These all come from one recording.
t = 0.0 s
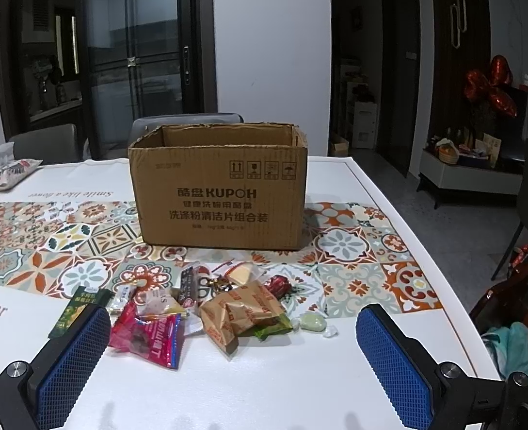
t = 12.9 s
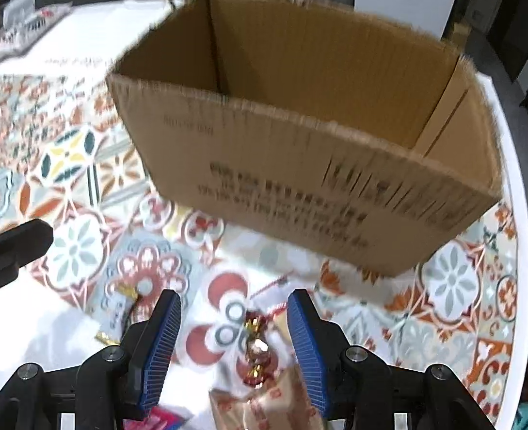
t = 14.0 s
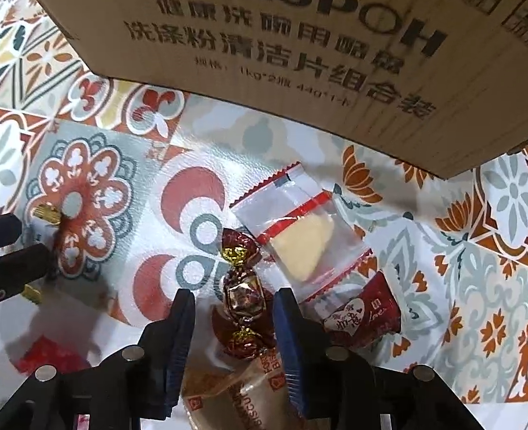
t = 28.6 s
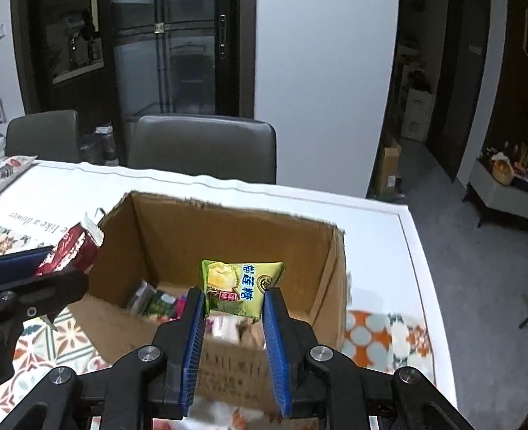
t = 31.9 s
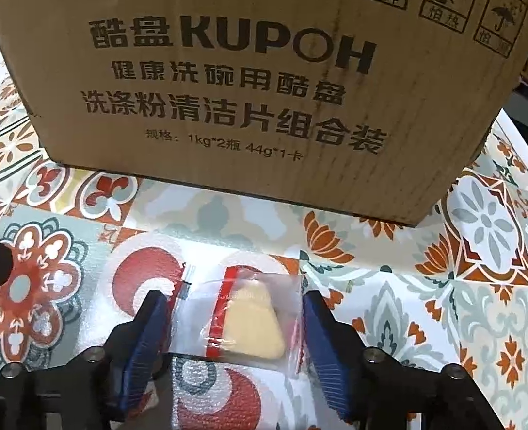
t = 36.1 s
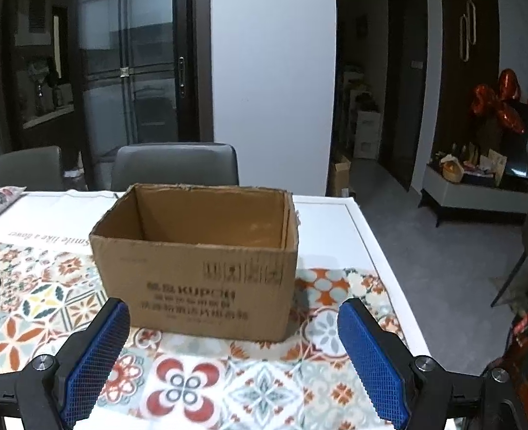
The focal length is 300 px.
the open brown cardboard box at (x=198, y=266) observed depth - 30.0 cm
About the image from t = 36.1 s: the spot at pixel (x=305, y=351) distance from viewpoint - 35.2 cm
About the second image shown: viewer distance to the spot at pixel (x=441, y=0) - 82.0 cm
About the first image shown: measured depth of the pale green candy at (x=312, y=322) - 29.6 cm
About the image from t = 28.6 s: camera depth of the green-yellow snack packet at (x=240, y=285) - 11.7 cm
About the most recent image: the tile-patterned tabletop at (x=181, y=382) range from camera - 30.0 cm
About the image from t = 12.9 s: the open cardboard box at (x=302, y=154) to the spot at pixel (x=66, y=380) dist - 13.6 cm
